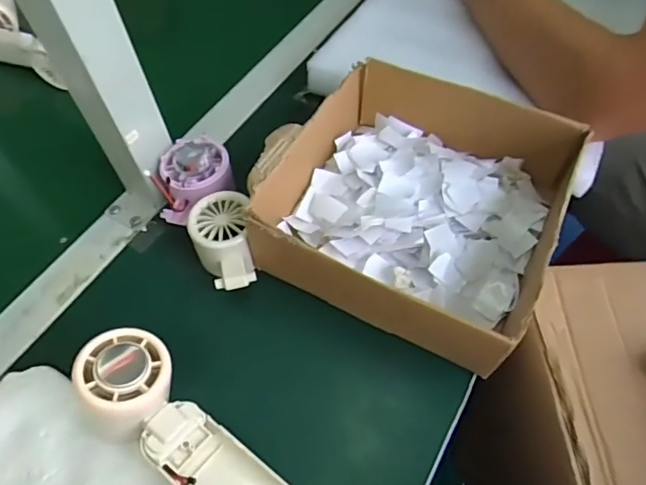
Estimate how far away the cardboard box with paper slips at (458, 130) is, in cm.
39.9
